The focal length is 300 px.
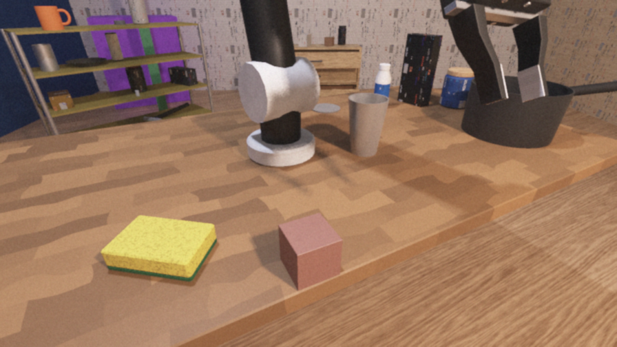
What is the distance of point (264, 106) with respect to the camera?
520 mm

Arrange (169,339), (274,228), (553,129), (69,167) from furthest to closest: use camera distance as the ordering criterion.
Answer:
(553,129)
(69,167)
(274,228)
(169,339)

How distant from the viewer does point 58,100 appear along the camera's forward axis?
1382 mm

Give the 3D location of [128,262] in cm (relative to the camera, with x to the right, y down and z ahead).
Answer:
(-20.6, 10.2, 34.5)

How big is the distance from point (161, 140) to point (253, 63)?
0.32m

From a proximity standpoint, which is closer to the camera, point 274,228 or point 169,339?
point 169,339

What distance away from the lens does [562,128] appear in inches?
30.19

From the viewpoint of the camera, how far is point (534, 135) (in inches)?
25.34

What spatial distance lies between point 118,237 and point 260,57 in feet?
1.15

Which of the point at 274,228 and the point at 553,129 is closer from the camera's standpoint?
the point at 274,228

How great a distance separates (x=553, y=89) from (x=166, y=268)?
88.0cm

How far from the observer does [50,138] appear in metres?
0.70

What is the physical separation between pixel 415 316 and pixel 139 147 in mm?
1006

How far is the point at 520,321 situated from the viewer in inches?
40.70

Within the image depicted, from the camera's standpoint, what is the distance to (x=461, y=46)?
0.26 m

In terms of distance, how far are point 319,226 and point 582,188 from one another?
84.33 inches

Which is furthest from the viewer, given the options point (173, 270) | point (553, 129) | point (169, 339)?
point (553, 129)

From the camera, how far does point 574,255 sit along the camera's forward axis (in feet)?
4.29

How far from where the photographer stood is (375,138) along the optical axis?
60.3 cm

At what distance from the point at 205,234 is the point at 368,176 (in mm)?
307

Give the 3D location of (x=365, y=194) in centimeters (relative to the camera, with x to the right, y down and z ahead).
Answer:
(9.6, 3.5, 50.1)

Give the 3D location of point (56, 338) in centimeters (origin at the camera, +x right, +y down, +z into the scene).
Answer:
(-23.9, 15.6, 28.6)
